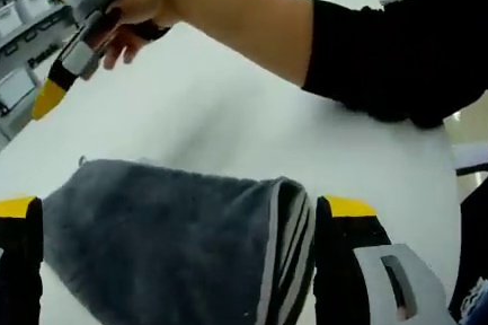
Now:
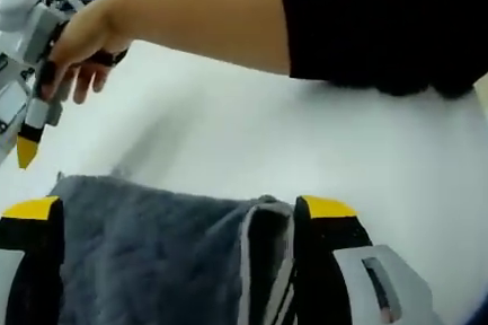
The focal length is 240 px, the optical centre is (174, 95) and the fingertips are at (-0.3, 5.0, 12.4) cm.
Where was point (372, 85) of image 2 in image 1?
[366, 110]
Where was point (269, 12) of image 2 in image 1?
[300, 33]
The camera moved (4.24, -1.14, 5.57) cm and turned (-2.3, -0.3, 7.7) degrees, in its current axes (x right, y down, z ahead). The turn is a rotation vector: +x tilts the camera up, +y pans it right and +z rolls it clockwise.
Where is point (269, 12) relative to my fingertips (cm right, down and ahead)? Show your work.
Same point in image 1: (300, 33)
Lens distortion: too large to triangulate
Estimated depth ≈ 16.9 cm
Right of the camera ≈ 7.5 cm
Down from the camera ≈ -6.5 cm
From the fingertips = (right, down, depth) − fingertips = (7.5, -6.5, 16.9) − (-0.3, 5.0, 12.4) = (7.8, -11.5, 4.5) cm
Would closing now pinch that exact spot? no
